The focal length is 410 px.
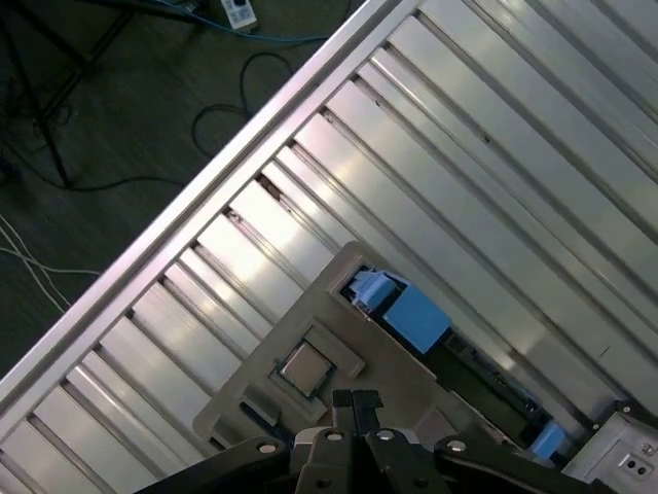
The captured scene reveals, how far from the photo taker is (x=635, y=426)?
1.071ft

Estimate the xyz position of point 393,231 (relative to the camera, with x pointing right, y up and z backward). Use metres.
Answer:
(0.057, 0.018, -0.350)

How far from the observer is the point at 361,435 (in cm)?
12.1

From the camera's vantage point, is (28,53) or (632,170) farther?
(28,53)

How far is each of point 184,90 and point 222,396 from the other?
108.7 centimetres

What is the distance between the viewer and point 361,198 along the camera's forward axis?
351mm

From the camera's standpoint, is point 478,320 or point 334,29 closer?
point 478,320

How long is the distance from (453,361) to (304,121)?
0.802 ft

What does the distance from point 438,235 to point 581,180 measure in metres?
0.135

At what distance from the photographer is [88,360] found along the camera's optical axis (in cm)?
34.2

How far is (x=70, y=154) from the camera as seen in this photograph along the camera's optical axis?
117.3 cm

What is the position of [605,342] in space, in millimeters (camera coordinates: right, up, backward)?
(240, -78, -348)

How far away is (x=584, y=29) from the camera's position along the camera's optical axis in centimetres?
35.7

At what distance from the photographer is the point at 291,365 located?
326mm

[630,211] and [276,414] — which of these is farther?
[630,211]

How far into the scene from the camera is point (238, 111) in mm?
1190

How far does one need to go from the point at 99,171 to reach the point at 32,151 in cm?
19.7
